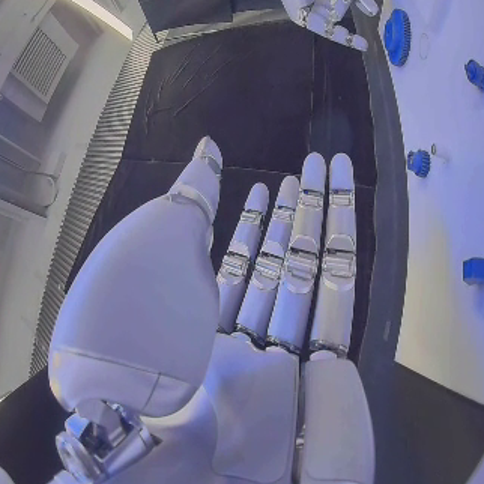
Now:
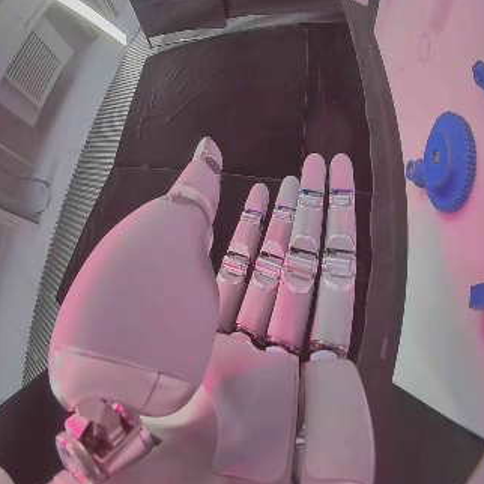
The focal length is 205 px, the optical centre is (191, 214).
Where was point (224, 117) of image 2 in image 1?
[231, 111]
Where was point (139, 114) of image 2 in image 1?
[146, 108]
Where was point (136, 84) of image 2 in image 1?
[142, 79]
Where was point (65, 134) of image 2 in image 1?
[72, 128]
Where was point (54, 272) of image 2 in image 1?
[62, 265]
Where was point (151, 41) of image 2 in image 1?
[157, 35]
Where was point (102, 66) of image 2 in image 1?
[109, 61]
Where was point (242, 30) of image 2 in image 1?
[249, 24]
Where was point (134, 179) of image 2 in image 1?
[142, 172]
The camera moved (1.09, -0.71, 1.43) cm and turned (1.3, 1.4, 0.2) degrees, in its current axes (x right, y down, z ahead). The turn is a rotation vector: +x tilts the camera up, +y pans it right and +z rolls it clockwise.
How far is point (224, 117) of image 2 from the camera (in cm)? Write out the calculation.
Same point in image 1: (231, 111)
Lens distortion: too large to triangulate
Depth ≈ 90.9 cm
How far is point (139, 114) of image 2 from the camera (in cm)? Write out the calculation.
Same point in image 1: (146, 108)
Lens distortion: too large to triangulate
Depth ≈ 122.4 cm
